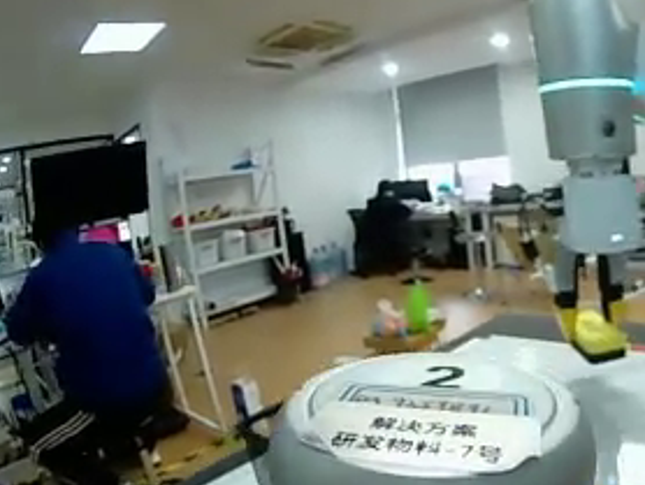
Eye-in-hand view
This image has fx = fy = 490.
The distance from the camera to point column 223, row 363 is 3.47 metres.
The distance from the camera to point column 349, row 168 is 6.11 metres.
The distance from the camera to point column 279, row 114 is 5.62 metres.
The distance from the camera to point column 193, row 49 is 4.25 metres.
